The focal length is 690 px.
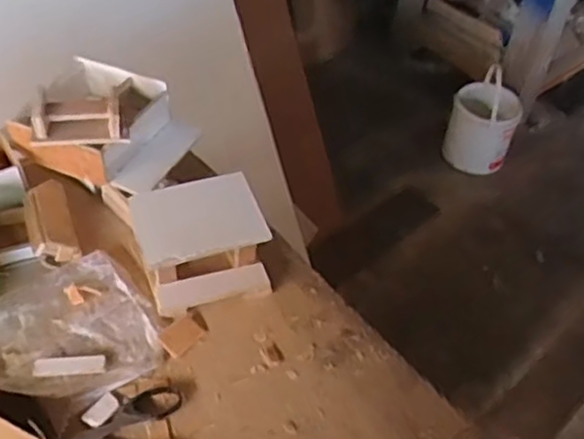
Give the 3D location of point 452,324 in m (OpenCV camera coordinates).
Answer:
(0.474, 0.309, 2.033)

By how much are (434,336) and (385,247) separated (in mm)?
293

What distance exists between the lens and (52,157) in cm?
71.7

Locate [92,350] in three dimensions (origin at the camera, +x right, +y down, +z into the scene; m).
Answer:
(-0.183, 0.120, 0.626)

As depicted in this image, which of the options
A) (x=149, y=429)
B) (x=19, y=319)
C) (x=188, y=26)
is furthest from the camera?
(x=188, y=26)

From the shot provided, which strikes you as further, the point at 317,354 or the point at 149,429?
the point at 317,354

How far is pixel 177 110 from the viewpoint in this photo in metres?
1.592

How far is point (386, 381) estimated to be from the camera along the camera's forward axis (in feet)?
2.084

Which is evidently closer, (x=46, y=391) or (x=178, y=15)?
(x=46, y=391)

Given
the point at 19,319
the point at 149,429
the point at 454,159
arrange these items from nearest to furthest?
the point at 149,429, the point at 19,319, the point at 454,159

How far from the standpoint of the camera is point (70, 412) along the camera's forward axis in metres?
0.577

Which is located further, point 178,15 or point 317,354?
point 178,15

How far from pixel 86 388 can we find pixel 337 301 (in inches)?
10.16

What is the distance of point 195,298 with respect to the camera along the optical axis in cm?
67.5

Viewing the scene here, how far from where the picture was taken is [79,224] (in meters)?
0.751

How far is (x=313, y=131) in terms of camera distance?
1.881 meters

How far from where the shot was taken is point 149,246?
2.057 ft

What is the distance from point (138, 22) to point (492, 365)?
1.333 meters

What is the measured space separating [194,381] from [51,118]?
29.7cm

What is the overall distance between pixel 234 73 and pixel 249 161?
20.4 centimetres

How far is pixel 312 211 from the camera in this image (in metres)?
1.965

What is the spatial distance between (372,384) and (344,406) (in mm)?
37

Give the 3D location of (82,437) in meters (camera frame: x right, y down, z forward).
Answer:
(-0.174, 0.181, 0.565)
